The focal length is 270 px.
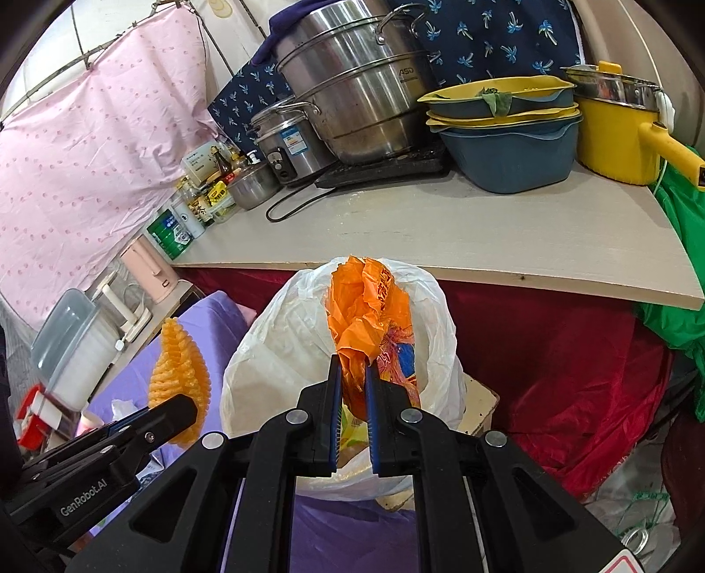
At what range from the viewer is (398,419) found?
0.251 ft

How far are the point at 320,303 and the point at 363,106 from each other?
0.324 m

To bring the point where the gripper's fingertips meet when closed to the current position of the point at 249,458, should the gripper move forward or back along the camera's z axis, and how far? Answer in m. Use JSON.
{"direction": "back", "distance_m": 0.065}

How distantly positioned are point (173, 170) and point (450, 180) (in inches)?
46.75

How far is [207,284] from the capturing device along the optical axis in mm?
868

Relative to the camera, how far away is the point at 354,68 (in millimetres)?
312

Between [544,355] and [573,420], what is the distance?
0.173m

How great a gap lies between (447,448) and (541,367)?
0.449 metres

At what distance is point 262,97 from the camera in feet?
2.629

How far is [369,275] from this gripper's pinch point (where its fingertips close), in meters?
0.058

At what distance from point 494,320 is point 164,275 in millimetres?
995

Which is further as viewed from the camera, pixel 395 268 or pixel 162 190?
pixel 162 190

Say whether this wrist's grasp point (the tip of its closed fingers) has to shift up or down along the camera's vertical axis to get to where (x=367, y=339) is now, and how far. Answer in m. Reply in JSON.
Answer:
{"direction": "up", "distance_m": 0.019}

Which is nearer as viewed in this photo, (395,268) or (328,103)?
(395,268)

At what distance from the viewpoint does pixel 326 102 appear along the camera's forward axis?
373 mm

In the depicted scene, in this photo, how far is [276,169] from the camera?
0.686 meters

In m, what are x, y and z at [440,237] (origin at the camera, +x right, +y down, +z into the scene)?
(0.097, -0.066, 0.290)

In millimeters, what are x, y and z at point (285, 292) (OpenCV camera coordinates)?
(-86, -4, 333)

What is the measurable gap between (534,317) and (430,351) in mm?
235

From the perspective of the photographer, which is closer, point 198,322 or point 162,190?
point 198,322

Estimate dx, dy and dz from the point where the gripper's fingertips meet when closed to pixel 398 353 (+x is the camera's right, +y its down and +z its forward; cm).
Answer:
(2.1, -0.8, 0.4)

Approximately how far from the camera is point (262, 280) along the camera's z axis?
67.2cm

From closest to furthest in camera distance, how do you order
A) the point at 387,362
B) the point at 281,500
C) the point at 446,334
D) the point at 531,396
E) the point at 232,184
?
1. the point at 281,500
2. the point at 387,362
3. the point at 446,334
4. the point at 531,396
5. the point at 232,184

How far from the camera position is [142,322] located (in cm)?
71.1

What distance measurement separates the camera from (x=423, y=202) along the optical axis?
36.6 cm

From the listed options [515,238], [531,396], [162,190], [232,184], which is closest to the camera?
[515,238]

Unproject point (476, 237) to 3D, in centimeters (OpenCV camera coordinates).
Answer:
(13.0, -6.3, 26.5)
